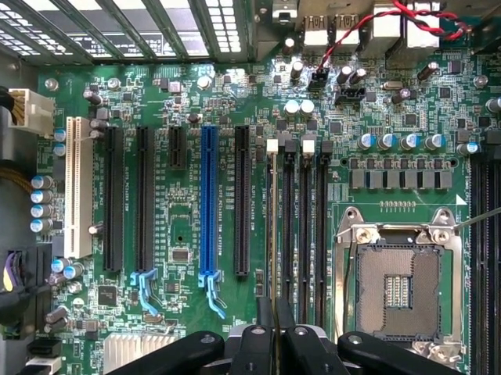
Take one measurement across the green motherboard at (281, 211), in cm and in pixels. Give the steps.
Physical size ≈ 23.6 cm
Edge pixels: (92, 213), (468, 210)
Size in the image = √((468 − 92)² + (213 − 210)²) = 376 px
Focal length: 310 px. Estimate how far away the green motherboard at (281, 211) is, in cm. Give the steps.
Distance from the camera = focal length × physical size / size in the image = 310 × 23.6 / 376 = 19.5 cm
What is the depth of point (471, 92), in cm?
18.8
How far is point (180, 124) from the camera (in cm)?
19.7
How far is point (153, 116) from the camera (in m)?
0.198
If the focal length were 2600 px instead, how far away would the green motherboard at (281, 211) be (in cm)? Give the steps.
Distance from the camera = focal length × physical size / size in the image = 2600 × 23.6 / 376 = 163.2 cm
